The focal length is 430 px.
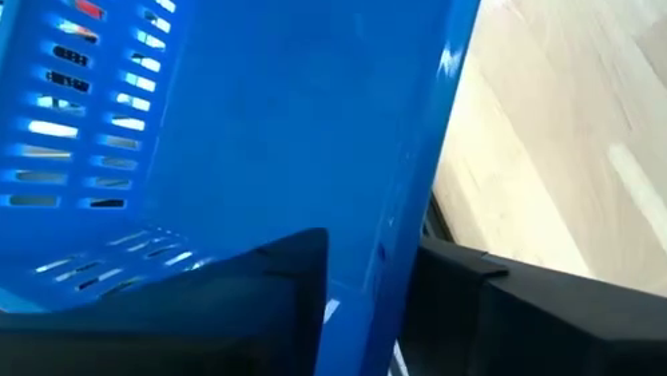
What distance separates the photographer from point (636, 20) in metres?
0.294

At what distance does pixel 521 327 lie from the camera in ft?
0.167

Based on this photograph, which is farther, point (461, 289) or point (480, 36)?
point (480, 36)

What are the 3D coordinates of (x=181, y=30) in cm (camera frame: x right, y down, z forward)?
(-8.8, -9.1, 24.1)

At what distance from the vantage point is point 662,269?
11.68 inches

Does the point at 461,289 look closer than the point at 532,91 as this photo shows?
Yes

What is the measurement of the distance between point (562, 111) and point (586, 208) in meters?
0.077

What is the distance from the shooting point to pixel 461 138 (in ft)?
1.437

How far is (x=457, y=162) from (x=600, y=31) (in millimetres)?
171

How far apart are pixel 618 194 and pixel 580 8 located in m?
0.140

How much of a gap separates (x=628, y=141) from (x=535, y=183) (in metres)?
0.080

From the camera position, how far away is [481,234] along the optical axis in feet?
1.390

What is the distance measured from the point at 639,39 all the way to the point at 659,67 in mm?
24

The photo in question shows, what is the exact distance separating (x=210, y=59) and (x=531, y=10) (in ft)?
0.898

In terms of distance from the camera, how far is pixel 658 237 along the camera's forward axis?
29.7 centimetres

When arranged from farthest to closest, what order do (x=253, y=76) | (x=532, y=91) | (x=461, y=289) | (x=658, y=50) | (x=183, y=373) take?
(x=532, y=91) → (x=658, y=50) → (x=253, y=76) → (x=461, y=289) → (x=183, y=373)

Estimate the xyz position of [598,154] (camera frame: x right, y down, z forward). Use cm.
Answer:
(19.5, -2.5, 32.5)

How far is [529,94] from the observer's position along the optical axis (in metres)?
0.369

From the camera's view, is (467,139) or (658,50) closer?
(658,50)

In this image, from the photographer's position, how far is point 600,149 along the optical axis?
1.060ft

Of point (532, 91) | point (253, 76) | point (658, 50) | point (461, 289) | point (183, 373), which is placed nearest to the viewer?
point (183, 373)

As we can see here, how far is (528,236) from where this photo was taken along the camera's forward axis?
38.2 centimetres

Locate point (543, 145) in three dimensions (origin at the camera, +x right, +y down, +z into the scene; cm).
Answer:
(17.2, -3.6, 36.2)
